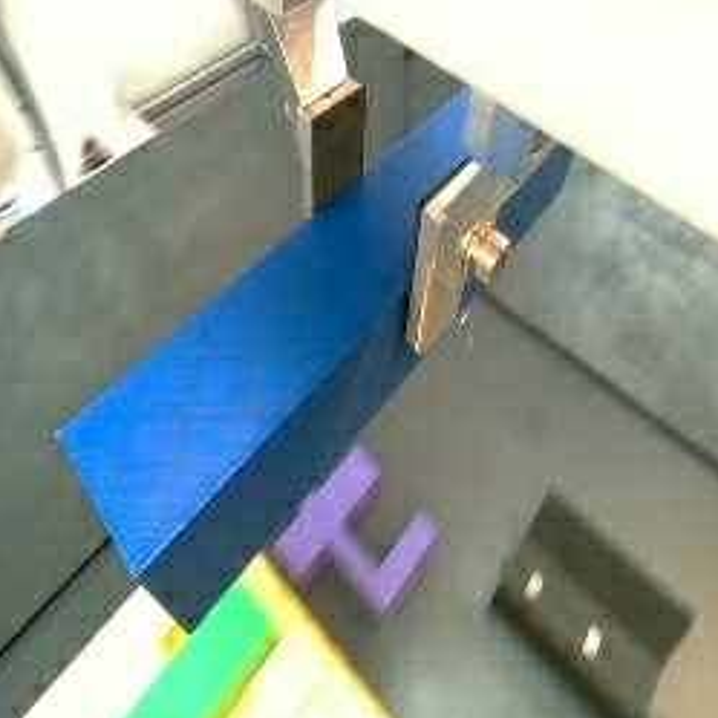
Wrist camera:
<question>What is the depth value of the spot at (609, 650)? (Unit: centimeters)</question>
<answer>35</answer>
<question>Compute the norm of the vector from the spot at (292, 341) to the spot at (428, 410). (Unit: centimeters)</question>
<answer>35</answer>
<question>Which lies at the greater depth: the spot at (428, 410) or the spot at (292, 341)?</question>
<answer>spot at (428, 410)</answer>
<question>For this image, determine the depth of the spot at (494, 632). (Unit: centimeters)</question>
<answer>37</answer>
